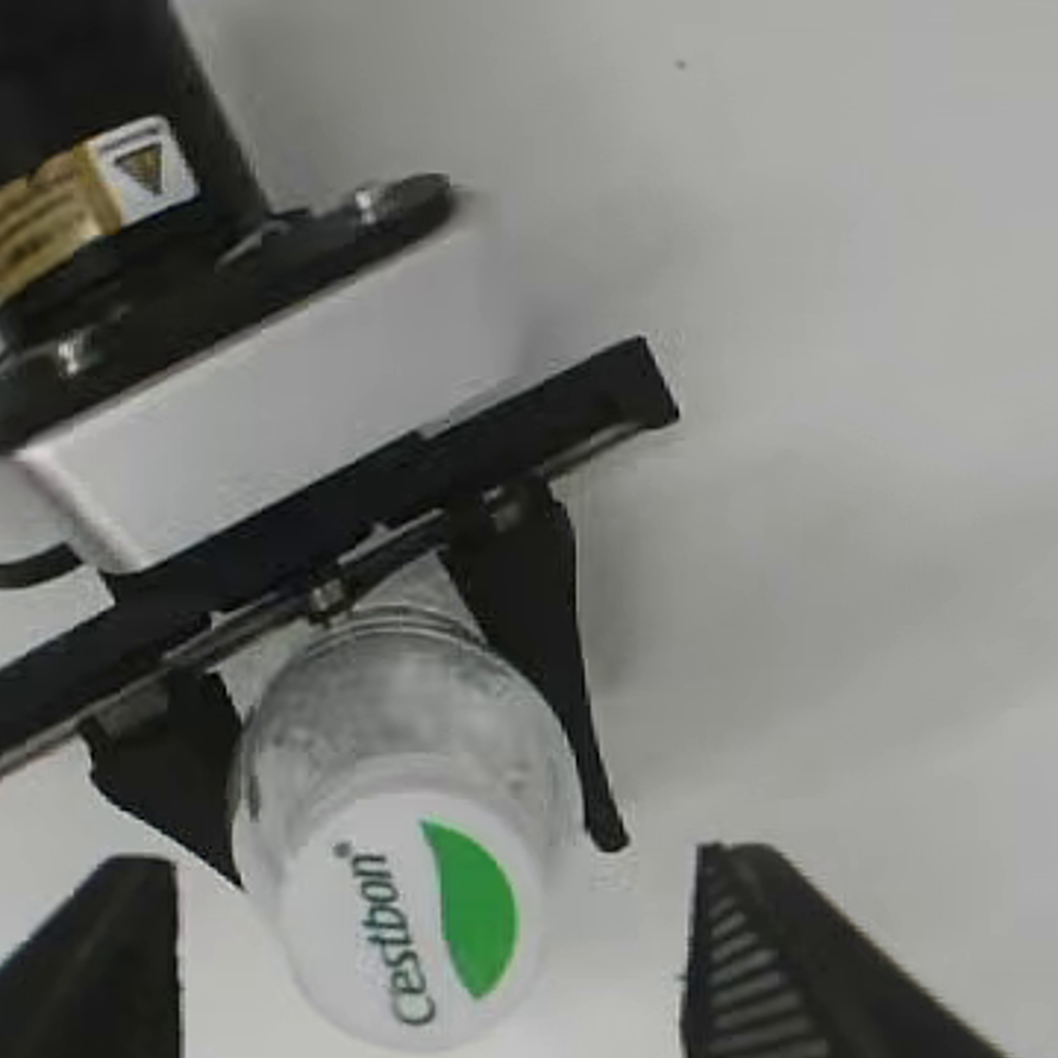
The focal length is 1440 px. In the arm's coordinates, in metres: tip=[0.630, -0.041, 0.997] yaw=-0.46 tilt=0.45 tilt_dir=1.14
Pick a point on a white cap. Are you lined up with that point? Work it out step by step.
White cap: pixel (412, 894)
Where the gripper would land: (441, 899)
Gap right in the image: about -0.004 m
Gap up in the image: about 0.000 m
Image right, in the arm's axes = (cos(yaw), sin(yaw)) = (cos(-0.46), sin(-0.46)) = (0.896, -0.444)
Image up, in the arm's axes = (-sin(yaw), cos(yaw)) = (0.444, 0.896)
Move = gap right * image right + gap up * image up = -0.004 * (0.896, -0.444) + 0.000 * (0.444, 0.896) = (-0.004, 0.002) m
New position = tip + move = (0.630, -0.041) + (-0.004, 0.002) = (0.626, -0.039) m
Length of the move = sqrt((-0.004)^2 + 0.002^2) = 0.004 m
Lined up (within 0.02 m)? 0.004 < 0.02, so yes
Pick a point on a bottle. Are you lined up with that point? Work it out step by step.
Bottle: pixel (407, 780)
Where the gripper would land: (441, 899)
Gap right in the image: about -0.004 m
Gap up in the image: about 0.013 m
Image right, in the arm's axes = (cos(yaw), sin(yaw)) = (cos(-0.46), sin(-0.46)) = (0.896, -0.444)
Image up, in the arm's axes = (-sin(yaw), cos(yaw)) = (0.444, 0.896)
Move = gap right * image right + gap up * image up = -0.004 * (0.896, -0.444) + 0.013 * (0.444, 0.896) = (0.002, 0.013) m
New position = tip + move = (0.630, -0.041) + (0.002, 0.013) = (0.632, -0.028) m
Length of the move = sqrt(0.002^2 + 0.013^2) = 0.013 m
Lined up (within 0.02 m)? 0.013 < 0.02, so yes
